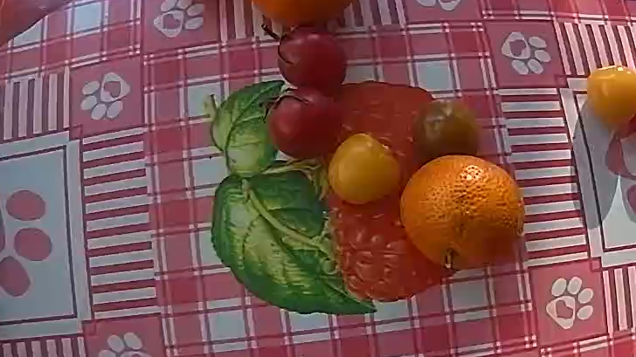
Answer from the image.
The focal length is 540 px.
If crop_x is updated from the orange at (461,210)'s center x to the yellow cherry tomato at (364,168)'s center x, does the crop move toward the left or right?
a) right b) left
b) left
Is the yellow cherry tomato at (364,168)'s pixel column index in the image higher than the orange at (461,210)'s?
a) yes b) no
b) no
